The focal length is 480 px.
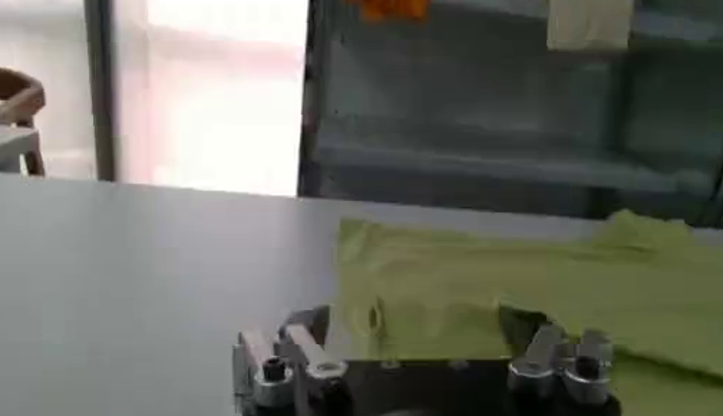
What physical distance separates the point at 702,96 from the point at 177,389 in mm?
1351

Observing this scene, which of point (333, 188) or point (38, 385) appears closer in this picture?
point (38, 385)

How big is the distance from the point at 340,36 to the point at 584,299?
1.134 meters

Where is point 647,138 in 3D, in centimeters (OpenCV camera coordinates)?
(80.6, -19.6, 128.2)

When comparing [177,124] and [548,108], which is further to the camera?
[177,124]

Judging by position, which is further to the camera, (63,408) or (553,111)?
(553,111)

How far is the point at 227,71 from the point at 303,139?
2.434 ft

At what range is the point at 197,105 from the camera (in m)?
1.587

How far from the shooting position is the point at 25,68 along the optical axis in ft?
5.157

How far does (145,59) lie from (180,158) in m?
0.334

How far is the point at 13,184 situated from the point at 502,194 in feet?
4.168

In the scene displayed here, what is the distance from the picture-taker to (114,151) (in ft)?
5.375

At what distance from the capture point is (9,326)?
0.904 feet

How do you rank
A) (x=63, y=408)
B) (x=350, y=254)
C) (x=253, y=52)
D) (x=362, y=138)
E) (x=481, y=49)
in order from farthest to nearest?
1. (x=253, y=52)
2. (x=481, y=49)
3. (x=362, y=138)
4. (x=350, y=254)
5. (x=63, y=408)

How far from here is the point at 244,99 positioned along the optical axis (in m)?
1.568

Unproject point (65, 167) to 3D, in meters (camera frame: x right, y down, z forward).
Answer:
(-1.019, -0.142, 1.676)

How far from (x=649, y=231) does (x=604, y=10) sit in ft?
2.306

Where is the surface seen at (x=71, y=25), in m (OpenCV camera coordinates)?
(-0.919, -0.580, 1.531)

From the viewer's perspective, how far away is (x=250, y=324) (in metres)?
0.296

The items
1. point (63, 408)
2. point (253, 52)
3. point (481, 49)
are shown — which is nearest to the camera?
point (63, 408)

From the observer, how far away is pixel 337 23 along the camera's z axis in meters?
1.315

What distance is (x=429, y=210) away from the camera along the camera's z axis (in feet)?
1.761

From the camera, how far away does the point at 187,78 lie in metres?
1.564
